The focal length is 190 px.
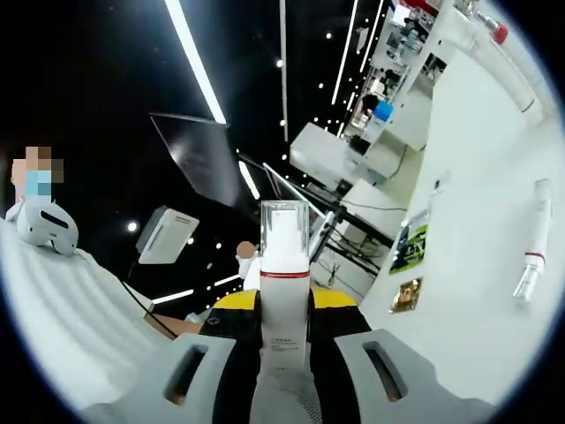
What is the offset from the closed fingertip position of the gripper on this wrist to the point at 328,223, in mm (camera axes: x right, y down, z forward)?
(105, -15, 350)

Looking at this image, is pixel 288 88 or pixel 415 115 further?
pixel 288 88

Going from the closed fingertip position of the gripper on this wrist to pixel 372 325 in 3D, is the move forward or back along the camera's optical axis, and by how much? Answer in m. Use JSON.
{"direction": "forward", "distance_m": 0.146}

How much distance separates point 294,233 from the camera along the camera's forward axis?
101 millimetres

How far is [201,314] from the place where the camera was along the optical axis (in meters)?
4.468

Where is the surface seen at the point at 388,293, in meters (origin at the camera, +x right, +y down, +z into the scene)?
(0.208, 0.170, 0.300)

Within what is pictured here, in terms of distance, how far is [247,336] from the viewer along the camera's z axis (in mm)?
63

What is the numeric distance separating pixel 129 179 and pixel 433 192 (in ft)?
8.576

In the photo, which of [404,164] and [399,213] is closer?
[399,213]

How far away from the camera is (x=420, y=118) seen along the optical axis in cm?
179.7

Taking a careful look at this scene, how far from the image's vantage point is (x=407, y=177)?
2401 millimetres

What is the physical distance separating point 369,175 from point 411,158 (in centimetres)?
134.6

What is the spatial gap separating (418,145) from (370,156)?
3.706 feet

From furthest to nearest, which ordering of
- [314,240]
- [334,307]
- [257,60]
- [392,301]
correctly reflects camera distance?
1. [257,60]
2. [314,240]
3. [392,301]
4. [334,307]

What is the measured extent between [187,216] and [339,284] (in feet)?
7.460

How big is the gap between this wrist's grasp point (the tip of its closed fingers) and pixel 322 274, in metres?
1.581

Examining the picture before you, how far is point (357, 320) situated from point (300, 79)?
14.085 feet

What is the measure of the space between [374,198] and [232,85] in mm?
2406

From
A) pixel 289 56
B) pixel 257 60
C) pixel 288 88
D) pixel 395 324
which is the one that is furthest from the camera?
pixel 288 88

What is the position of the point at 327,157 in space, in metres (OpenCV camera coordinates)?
(1.047, -1.234, 4.359)

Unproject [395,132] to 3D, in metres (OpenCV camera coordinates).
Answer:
(1.685, -1.159, 2.305)

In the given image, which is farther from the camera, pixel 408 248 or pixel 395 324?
pixel 408 248

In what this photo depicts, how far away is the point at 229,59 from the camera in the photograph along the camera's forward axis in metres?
1.782

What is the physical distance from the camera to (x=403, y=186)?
2422mm

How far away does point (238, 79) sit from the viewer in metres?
2.178

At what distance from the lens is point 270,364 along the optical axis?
93 mm

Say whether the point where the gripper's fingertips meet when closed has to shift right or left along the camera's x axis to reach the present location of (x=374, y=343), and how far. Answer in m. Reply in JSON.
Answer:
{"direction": "right", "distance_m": 0.022}
